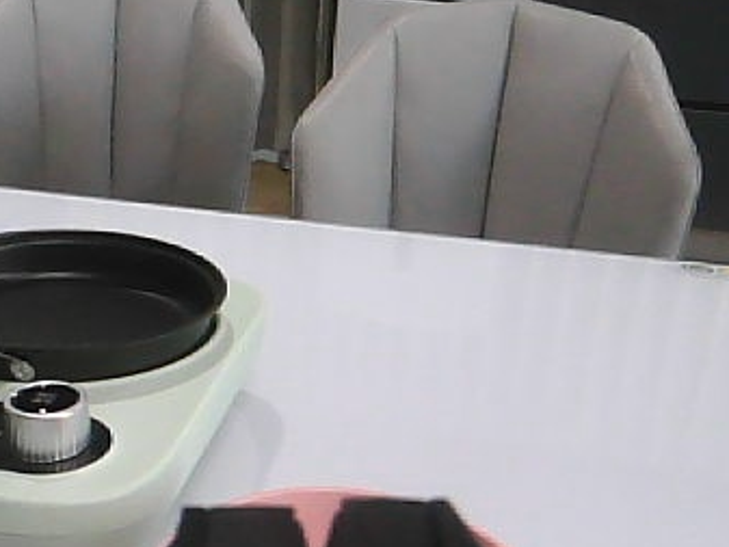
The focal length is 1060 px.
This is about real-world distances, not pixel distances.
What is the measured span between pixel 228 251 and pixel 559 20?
69.3cm

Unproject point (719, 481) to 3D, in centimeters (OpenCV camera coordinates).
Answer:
(18.1, 10.7, 56.0)

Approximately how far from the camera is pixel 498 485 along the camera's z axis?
0.533 m

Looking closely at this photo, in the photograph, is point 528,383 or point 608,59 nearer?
point 528,383

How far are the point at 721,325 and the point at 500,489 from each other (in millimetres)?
311

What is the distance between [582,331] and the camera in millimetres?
739

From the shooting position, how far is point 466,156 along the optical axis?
1360 mm

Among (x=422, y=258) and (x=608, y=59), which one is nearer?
(x=422, y=258)

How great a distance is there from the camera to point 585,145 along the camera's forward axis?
1308 mm

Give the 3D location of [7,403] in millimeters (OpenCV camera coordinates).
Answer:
(-136, 50, 398)

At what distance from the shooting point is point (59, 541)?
37.7 centimetres

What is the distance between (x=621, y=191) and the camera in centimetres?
126.2

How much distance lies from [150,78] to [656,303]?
3.890 ft

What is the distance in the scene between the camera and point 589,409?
24.54 inches

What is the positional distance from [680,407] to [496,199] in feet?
2.434

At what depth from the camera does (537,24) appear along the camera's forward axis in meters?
1.355

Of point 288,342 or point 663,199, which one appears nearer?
point 288,342

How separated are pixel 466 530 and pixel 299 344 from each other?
567mm

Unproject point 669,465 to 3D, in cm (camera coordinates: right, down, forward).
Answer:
(15.9, 10.1, 57.0)

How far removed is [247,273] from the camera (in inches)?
30.86

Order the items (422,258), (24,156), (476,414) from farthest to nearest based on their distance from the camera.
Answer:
(24,156)
(422,258)
(476,414)

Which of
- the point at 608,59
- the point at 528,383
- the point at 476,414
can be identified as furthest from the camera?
the point at 608,59

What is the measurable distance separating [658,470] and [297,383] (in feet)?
0.664
